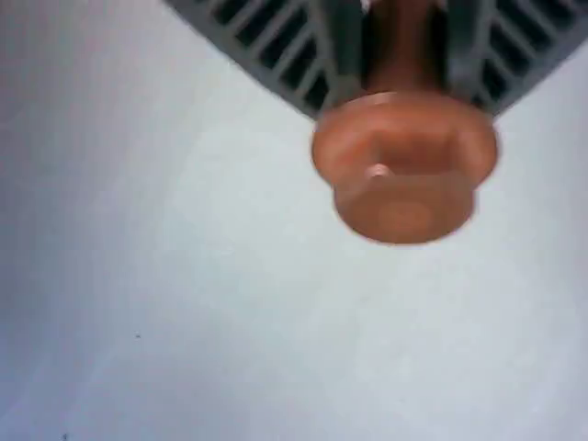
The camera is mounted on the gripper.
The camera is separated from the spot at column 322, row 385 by 24.0 cm.
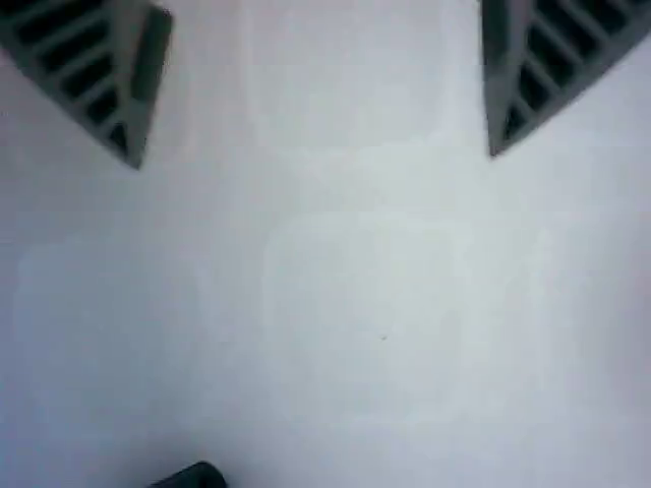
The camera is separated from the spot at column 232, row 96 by 23.4 cm.
